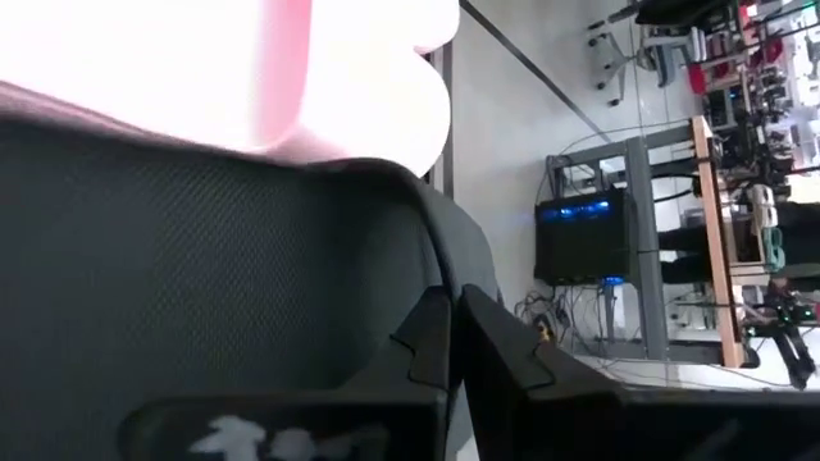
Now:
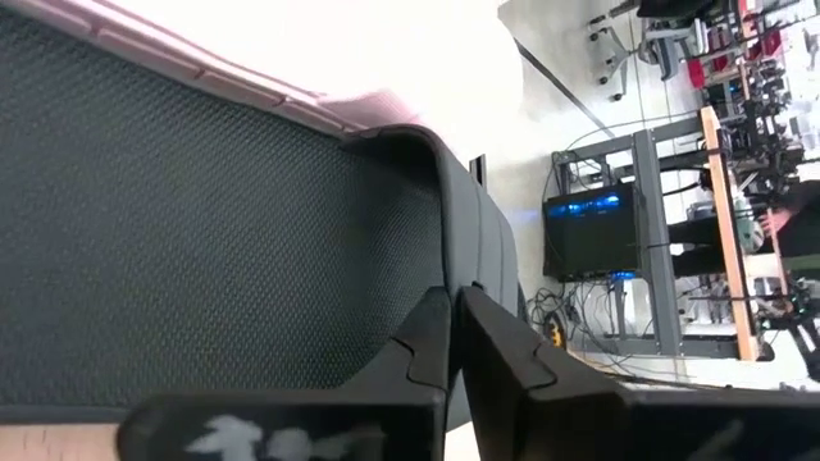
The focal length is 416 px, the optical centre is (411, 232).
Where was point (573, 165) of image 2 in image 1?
[567, 170]
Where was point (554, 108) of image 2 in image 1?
[549, 111]
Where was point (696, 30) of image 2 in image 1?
[693, 37]
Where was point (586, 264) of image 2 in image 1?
[575, 268]
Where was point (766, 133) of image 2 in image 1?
[757, 143]
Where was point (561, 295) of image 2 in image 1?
[551, 298]
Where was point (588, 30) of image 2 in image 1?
[587, 35]
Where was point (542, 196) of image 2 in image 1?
[535, 200]
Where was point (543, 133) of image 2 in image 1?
[538, 137]
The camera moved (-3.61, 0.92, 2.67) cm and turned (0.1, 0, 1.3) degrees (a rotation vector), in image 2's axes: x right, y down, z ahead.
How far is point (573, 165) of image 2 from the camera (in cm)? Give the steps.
Match in image 1: (567, 170)
Lens distortion: small
With the camera's turn undone = (567, 170) rotated by (-0.1, 0, -1.3) degrees = (566, 167)
Parallax in x = 566 − 573 = -7 px, too small to triangulate
Estimated depth ≈ 261.9 cm
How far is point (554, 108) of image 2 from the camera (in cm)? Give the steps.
Match in image 1: (549, 111)
Lens distortion: small
With the camera's turn undone = (549, 111) rotated by (-0.1, 0, -1.3) degrees = (546, 109)
Parallax in x = 546 − 554 = -8 px, too small to triangulate
Estimated depth ≈ 267.0 cm
